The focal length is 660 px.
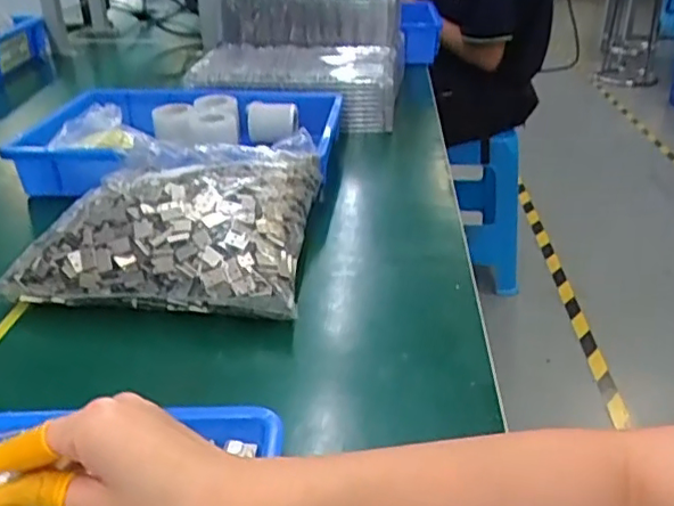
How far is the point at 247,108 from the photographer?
2.867 feet

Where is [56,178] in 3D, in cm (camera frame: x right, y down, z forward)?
(-31.0, -8.2, 73.9)

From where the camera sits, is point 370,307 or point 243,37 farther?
point 243,37

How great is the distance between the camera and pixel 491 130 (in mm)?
2018

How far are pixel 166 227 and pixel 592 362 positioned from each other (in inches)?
56.72

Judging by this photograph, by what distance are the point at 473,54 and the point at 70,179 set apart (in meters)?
1.151

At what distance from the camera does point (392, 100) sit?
0.961 metres

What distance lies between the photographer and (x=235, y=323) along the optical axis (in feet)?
1.792

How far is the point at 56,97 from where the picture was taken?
4.471 feet

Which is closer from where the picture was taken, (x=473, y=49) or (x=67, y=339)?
(x=67, y=339)

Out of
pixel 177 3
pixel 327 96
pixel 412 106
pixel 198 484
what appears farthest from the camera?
pixel 177 3

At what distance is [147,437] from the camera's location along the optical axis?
0.302m

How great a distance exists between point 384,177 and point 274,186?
13.78 inches

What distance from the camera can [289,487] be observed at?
30.9cm

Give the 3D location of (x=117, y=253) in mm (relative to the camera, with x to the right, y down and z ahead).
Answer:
(-177, 0, 541)

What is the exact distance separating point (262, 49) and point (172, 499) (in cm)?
89.6

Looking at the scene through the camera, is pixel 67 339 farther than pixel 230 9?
No

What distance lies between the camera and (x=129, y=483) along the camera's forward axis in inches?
11.46

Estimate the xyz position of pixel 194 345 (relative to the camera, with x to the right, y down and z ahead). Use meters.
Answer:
(-0.118, 0.077, 0.551)

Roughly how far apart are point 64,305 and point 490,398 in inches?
14.08

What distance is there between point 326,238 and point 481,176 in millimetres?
1416

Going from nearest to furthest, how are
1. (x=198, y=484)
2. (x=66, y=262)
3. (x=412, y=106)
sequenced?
(x=198, y=484) → (x=66, y=262) → (x=412, y=106)

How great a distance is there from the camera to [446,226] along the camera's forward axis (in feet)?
2.182
